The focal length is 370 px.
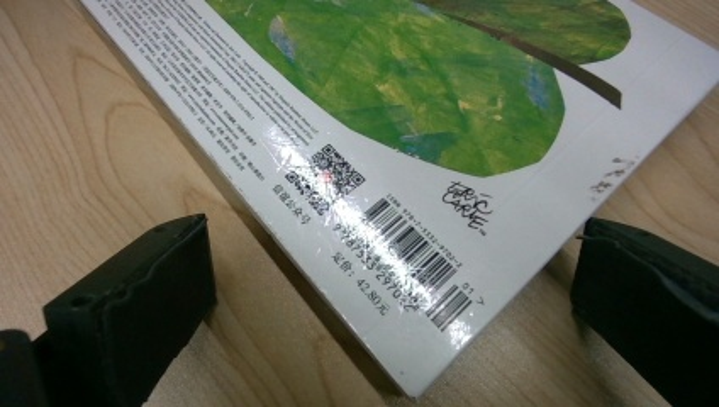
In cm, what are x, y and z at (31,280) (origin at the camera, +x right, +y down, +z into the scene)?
(-8.8, 2.1, 9.8)

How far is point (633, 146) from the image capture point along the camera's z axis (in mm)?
97

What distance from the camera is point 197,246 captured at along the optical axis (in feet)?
0.25

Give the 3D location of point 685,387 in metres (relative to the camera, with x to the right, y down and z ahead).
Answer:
(0.051, 0.029, 0.058)

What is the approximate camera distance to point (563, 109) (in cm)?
10.2

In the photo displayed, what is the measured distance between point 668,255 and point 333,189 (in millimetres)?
69

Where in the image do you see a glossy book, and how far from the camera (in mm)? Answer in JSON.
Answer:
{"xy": [441, 143], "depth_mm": 99}

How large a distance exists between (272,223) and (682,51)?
128 millimetres

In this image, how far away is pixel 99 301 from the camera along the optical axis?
0.176 ft

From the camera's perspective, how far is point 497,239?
3.17 inches

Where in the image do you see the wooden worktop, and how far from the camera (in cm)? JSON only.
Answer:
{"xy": [75, 153], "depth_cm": 11.3}

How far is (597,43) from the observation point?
110 millimetres

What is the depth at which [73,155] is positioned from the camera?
0.11 meters

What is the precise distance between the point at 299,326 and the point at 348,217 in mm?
31

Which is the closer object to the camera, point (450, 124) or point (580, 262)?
point (580, 262)

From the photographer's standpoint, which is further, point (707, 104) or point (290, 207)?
point (707, 104)

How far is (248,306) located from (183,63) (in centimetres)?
7.7

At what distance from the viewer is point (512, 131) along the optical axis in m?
0.10

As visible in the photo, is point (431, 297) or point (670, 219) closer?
point (431, 297)
